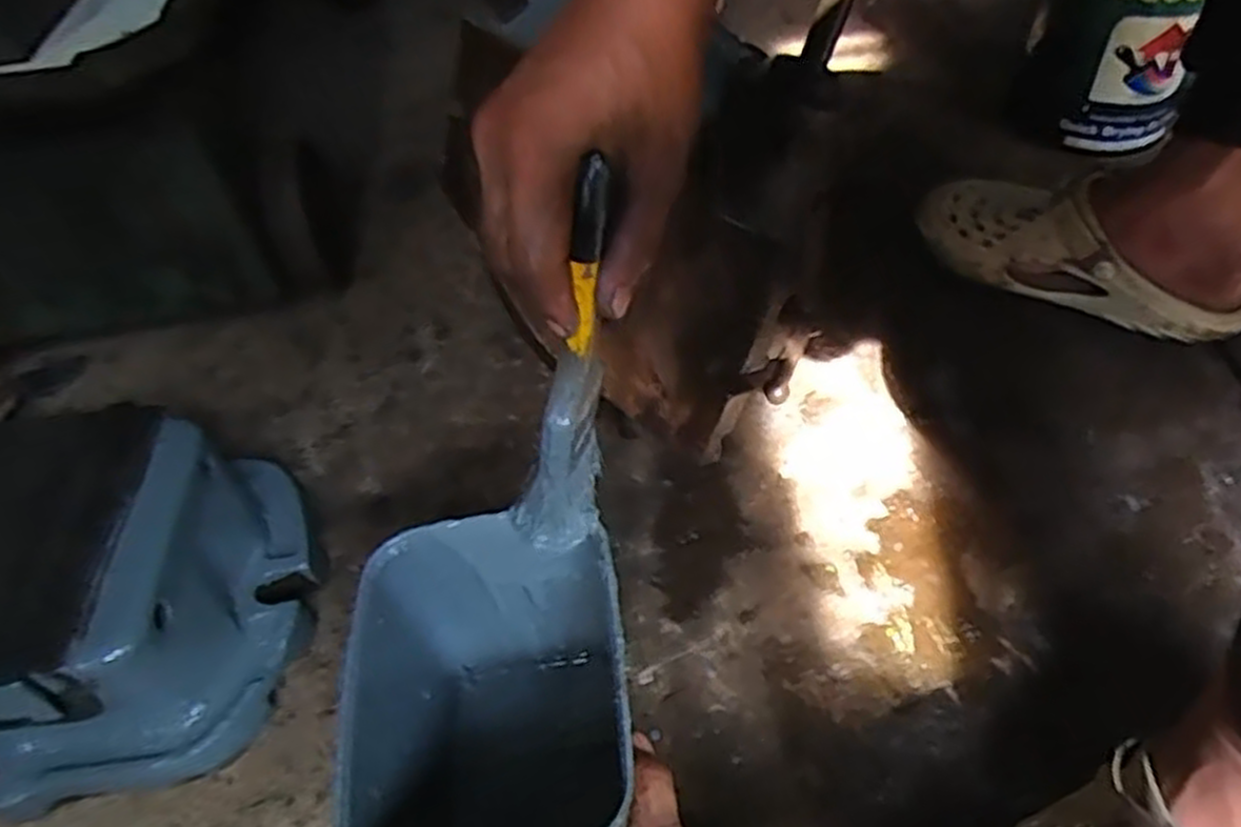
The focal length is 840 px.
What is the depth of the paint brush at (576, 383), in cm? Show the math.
Edges: (581, 163), (564, 551)
Actual span parallel to the image plane ≈ 16.6 cm
Span in the image = √((581 - 564)² + (551 - 163)²) = 388 px
Distance from the camera = focal length · actual span / span in the image = 840 · 16.6 / 388 = 35.9 cm
